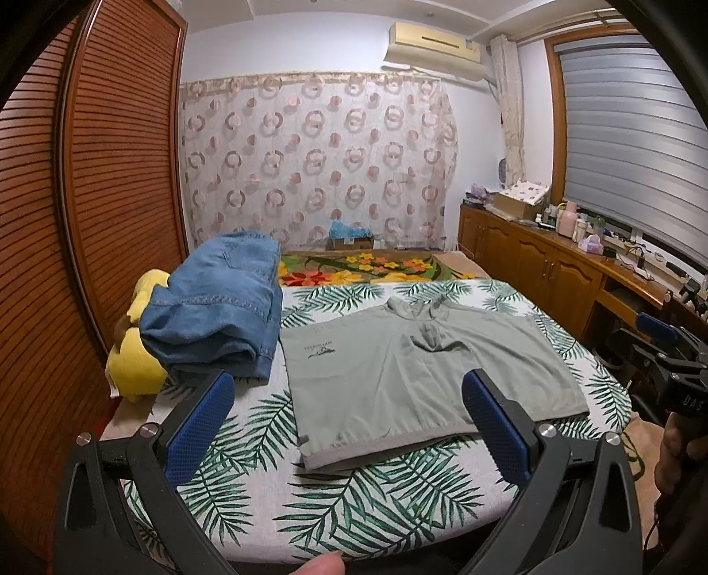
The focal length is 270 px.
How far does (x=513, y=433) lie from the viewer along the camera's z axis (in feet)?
0.214

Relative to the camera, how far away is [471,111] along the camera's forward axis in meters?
1.754

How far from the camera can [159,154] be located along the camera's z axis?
0.797 meters

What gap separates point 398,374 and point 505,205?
1849mm

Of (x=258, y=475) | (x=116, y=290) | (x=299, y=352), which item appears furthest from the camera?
(x=116, y=290)

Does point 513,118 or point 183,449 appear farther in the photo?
point 513,118

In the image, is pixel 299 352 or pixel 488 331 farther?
pixel 488 331

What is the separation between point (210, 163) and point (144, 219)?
1262mm

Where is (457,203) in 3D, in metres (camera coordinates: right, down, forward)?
(0.932, -0.782, 2.094)

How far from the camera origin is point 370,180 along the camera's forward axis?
1969 mm

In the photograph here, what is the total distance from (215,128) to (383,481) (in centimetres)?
226.7

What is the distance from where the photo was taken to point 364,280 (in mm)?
1201

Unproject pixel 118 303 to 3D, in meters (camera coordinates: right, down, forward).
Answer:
(-0.692, 0.023, 0.612)

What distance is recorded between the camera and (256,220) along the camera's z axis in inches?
78.02

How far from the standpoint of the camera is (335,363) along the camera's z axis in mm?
341

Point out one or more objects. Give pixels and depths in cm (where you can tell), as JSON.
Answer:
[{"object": "yellow cushion", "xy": [137, 354], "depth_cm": 41.7}, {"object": "slatted wooden wardrobe", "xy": [89, 199]}, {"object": "leaf-print bed sheet", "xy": [354, 500], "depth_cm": 17.9}]

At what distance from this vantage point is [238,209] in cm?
192.5

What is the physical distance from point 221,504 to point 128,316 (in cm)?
50.0
